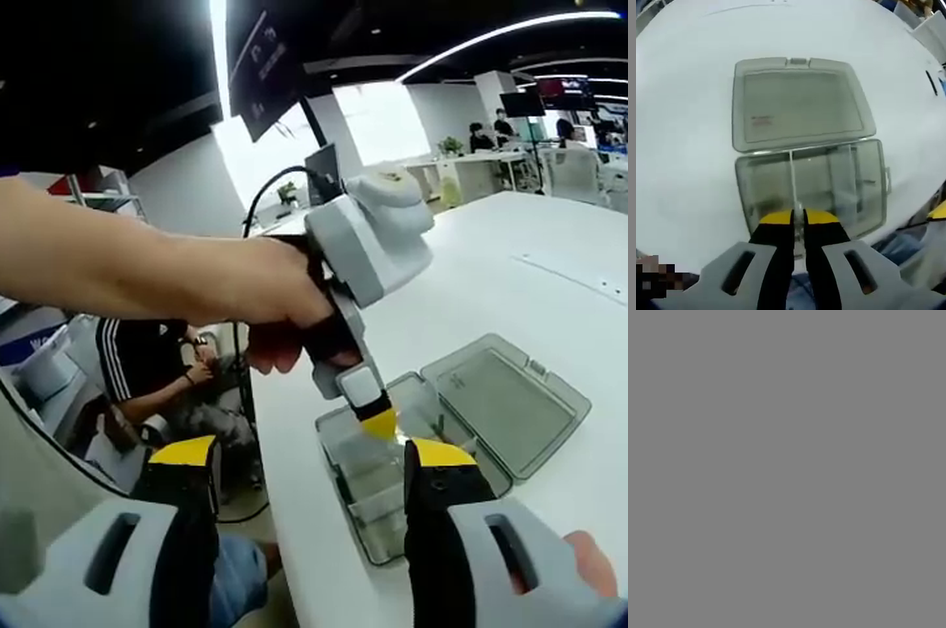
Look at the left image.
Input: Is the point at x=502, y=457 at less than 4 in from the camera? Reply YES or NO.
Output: NO.
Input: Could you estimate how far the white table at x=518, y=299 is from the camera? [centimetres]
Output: 35.7 cm from the camera.
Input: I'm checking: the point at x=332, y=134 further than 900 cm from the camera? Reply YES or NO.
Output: NO.
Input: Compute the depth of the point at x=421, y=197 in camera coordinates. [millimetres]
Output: About 142 mm.
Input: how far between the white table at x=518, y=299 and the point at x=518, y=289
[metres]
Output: Roughly 0.034 m.
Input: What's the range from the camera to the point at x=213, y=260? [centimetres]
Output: Roughly 14.3 cm from the viewpoint.
